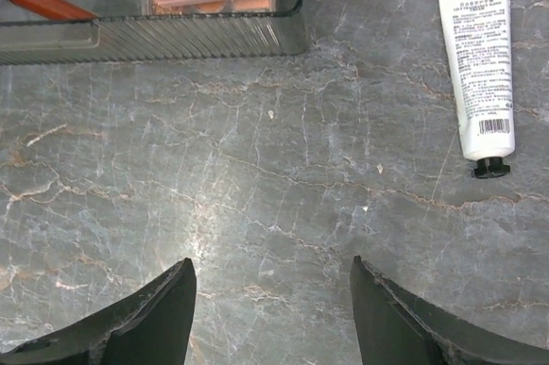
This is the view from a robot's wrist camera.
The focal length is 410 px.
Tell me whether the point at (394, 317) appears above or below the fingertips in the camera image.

below

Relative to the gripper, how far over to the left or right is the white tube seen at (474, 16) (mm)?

right by 109 mm

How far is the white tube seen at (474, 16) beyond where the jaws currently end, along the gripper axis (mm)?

144 mm

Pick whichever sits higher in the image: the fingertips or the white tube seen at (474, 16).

the white tube seen at (474, 16)

